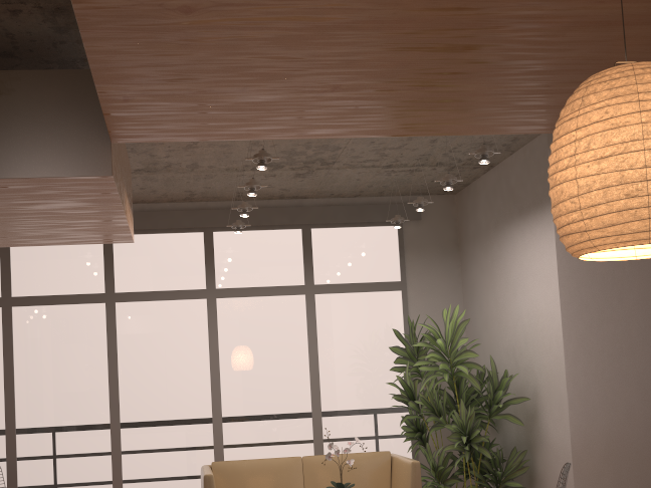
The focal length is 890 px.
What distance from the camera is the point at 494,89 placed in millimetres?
4230

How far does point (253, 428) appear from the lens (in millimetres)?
8854

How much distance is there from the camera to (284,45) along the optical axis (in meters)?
3.51

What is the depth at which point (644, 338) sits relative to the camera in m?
4.45

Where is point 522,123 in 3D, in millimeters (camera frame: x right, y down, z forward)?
(1037, -632, 4814)

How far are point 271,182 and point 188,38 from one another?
16.8 ft

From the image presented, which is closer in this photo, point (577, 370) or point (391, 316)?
point (577, 370)

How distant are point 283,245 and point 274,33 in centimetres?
588

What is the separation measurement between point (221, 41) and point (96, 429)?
6096 mm

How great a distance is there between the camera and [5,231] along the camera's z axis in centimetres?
595

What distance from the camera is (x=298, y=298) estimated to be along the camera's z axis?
360 inches

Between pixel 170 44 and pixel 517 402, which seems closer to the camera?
pixel 170 44

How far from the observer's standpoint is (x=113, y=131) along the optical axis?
4449 millimetres

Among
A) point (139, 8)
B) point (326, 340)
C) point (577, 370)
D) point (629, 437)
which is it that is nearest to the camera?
point (139, 8)

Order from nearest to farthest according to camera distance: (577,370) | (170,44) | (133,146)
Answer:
1. (170,44)
2. (577,370)
3. (133,146)

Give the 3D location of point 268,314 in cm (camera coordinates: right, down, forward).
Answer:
(-58, 73, 907)

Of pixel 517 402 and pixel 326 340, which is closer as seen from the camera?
pixel 517 402

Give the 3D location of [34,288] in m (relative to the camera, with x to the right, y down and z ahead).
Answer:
(-2.91, 0.44, 8.73)

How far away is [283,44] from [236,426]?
19.6 feet

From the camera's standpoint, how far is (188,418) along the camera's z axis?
8767mm

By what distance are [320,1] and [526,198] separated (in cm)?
491

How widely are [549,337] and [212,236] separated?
3.58m

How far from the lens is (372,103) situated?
4311 millimetres
